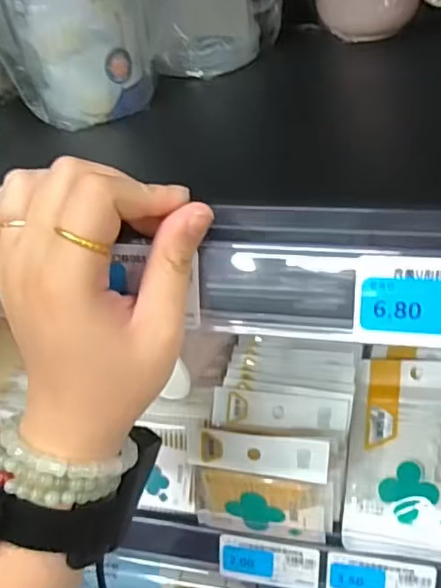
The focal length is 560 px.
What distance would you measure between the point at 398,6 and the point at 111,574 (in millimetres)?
621

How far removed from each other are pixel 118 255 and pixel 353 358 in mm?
241

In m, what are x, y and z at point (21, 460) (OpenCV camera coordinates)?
(-0.087, 0.074, 0.253)

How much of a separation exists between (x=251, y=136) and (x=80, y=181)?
27.1cm

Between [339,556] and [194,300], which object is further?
[339,556]

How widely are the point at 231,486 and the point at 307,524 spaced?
6.3 cm

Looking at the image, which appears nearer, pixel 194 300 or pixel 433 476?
pixel 194 300

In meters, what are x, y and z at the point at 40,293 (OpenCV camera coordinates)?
(-0.070, 0.001, 0.230)

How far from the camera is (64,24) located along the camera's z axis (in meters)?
0.349

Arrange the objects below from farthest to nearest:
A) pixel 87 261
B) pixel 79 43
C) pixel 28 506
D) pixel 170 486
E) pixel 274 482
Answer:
pixel 170 486 → pixel 274 482 → pixel 79 43 → pixel 28 506 → pixel 87 261

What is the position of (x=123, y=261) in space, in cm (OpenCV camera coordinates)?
(-4.5, -1.4, 27.2)

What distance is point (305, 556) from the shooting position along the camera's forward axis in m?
0.415

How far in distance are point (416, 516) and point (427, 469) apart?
3.6 cm

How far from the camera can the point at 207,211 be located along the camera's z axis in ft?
0.799

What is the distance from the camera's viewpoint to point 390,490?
1.325 feet

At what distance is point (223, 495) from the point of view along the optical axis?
0.409 m

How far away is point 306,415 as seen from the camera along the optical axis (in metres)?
0.415

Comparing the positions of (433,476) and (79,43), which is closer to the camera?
(79,43)

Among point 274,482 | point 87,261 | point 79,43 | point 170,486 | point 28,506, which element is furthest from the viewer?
point 170,486

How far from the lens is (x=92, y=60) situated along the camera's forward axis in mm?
357

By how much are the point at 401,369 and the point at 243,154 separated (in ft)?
0.716

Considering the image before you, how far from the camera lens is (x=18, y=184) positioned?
9.83 inches

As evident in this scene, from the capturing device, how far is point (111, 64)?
0.363m
